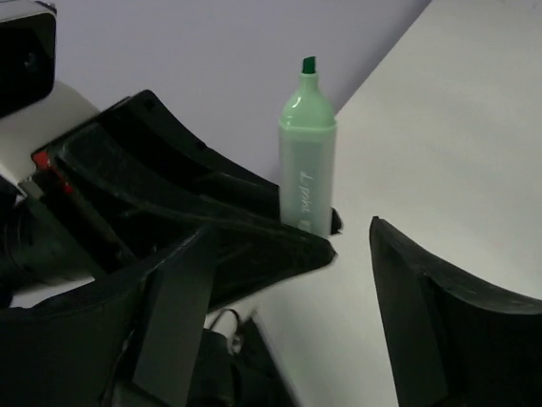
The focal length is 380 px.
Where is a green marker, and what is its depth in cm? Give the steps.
Location: (308, 123)
Edges: (280, 145), (335, 148)
Span in pixels = √((335 − 280)² + (148 − 145)²) = 55 px
Actual span ≈ 2.2 cm
Depth = focal length × actual span ÷ span in pixels = 380 × 2.2 ÷ 55 = 15.2 cm
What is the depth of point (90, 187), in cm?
14.8
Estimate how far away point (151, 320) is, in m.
0.087
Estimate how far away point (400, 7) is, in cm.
63.2
